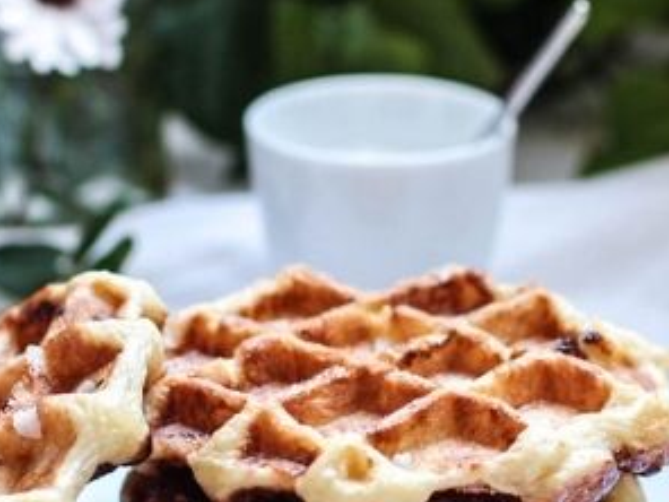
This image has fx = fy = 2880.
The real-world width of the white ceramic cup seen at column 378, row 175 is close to 7.9cm.
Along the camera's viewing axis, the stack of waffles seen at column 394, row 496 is 63.5cm out.
